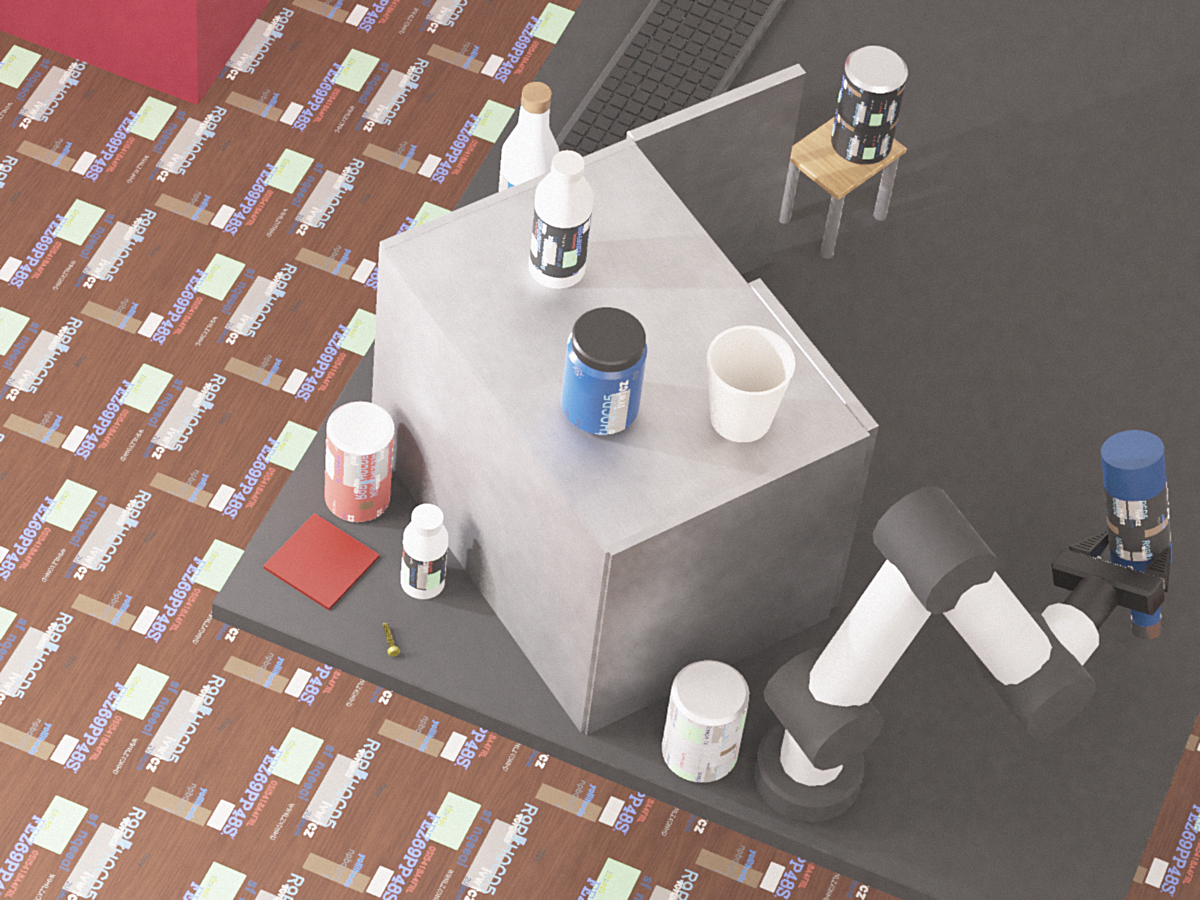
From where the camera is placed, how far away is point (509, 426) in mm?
3432

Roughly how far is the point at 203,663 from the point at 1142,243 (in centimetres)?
125.2

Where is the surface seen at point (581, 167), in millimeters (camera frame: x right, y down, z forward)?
(-17, -263, 3425)

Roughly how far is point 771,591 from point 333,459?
45.6 cm

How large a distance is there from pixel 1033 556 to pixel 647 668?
0.459 m

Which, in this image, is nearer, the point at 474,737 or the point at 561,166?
the point at 561,166

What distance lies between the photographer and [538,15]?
5144 mm

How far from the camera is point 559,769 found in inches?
173.22

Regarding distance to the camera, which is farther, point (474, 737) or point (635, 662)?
point (474, 737)

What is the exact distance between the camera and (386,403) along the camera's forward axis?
3.703 metres

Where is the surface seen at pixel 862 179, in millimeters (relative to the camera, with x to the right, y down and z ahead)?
(279, -287, 3906)

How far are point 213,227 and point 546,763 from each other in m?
0.928

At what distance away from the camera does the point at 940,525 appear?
3.326 meters

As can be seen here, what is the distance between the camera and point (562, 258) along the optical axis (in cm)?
349.6

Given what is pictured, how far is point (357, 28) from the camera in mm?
5102

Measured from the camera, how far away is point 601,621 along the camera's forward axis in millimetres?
3434

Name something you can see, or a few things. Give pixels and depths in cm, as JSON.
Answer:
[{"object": "cup", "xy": [747, 381], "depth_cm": 345.4}, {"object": "bottle", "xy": [561, 223], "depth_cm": 345.5}]

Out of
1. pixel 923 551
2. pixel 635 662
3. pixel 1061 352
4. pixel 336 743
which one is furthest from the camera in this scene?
pixel 336 743
